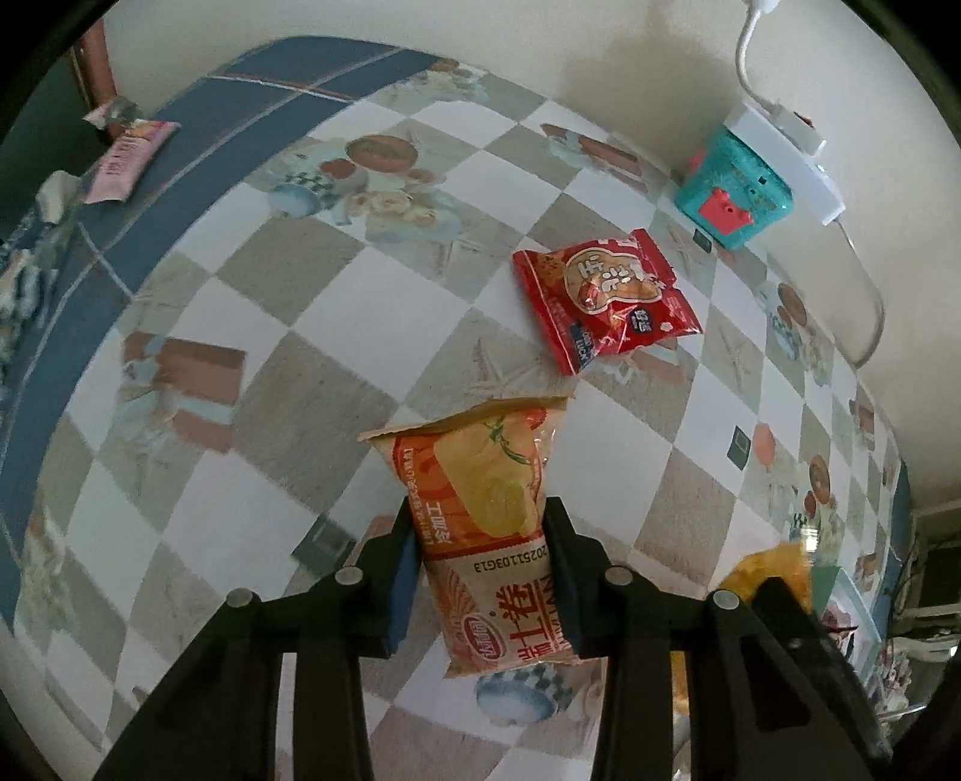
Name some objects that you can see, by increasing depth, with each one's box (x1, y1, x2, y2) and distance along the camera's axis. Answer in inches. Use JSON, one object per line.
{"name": "red snack package", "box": [513, 230, 702, 375], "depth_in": 6.5}
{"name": "teal plastic container", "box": [675, 128, 793, 250], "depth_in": 7.8}

